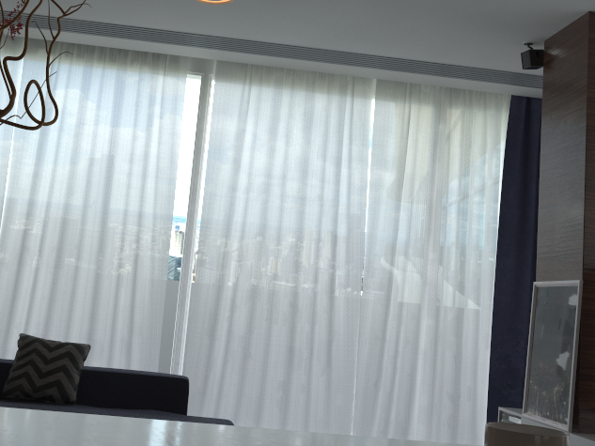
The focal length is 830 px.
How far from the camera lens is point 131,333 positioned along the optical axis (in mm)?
5347

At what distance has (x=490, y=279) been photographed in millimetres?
5761

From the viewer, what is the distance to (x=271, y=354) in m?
5.47

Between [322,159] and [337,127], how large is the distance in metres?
0.24

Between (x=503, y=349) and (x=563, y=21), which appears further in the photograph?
(x=503, y=349)

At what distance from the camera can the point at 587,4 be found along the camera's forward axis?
4.11 meters

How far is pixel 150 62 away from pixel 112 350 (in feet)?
6.36

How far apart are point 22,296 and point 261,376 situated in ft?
5.36

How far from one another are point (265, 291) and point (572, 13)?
2.55 meters

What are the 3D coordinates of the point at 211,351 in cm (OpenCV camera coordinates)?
(-56, 82, 537)

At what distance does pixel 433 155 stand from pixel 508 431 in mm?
4938

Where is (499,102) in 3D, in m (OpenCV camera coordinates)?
(1.41, -0.84, 5.85)

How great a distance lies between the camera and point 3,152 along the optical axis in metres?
5.34

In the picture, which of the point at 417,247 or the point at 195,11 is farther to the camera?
the point at 417,247

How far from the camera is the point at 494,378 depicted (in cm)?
569

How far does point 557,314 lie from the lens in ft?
13.9

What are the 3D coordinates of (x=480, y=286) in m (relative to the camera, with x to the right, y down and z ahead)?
(1.23, 0.43, 5.74)

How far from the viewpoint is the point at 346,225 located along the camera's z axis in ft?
18.4

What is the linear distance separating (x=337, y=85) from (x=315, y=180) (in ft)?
2.22

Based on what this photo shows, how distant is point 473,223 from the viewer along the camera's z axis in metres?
5.81
